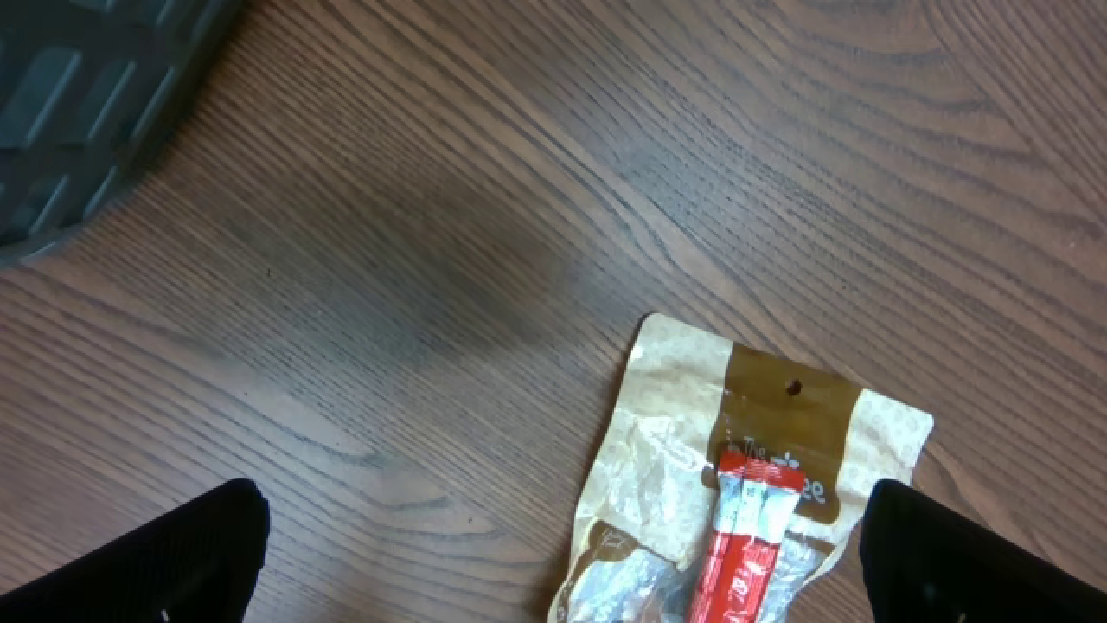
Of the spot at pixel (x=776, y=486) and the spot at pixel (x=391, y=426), the spot at pixel (x=391, y=426) is lower.
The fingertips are 15 centimeters off the table.
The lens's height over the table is 23 centimeters.
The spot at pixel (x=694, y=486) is 2 centimeters above the table.
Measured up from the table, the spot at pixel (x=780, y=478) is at 4 centimeters.
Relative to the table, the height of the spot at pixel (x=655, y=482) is 2 centimeters.
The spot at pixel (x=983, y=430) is 0 centimeters above the table.
